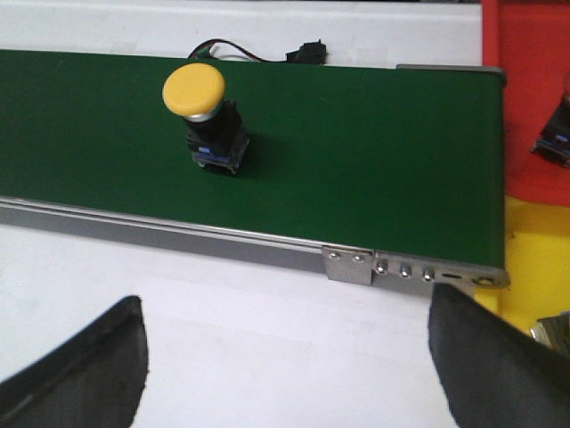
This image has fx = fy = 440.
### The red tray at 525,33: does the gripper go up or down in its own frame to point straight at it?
up

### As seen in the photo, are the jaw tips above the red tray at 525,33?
no

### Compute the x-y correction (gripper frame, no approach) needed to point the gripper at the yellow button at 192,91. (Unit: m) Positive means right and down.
[-0.057, -0.042]

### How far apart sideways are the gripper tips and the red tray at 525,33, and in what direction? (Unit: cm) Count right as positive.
22.5

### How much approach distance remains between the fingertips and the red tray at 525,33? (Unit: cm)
35.2

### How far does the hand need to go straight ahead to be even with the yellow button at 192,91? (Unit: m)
0.166

